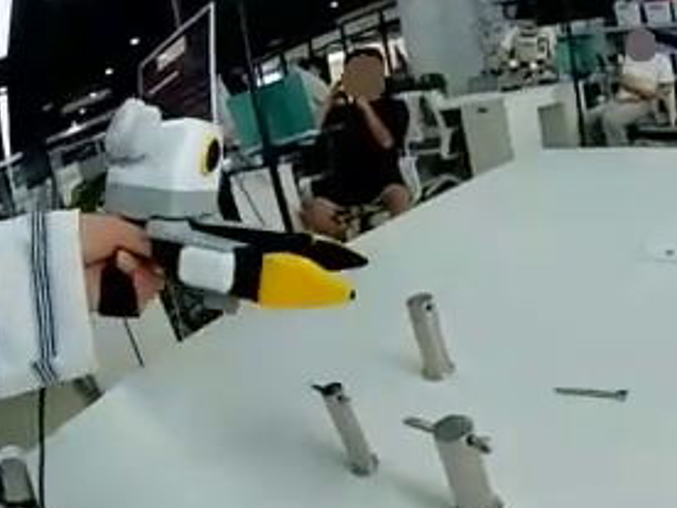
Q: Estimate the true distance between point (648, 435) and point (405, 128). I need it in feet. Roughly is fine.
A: 9 ft.
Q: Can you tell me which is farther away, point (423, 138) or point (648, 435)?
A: Point (423, 138).
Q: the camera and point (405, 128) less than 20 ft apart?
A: Yes.
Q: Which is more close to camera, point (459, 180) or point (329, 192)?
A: Point (329, 192).
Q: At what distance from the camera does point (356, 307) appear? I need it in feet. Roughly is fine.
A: 2 ft.
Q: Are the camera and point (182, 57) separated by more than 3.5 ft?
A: No.
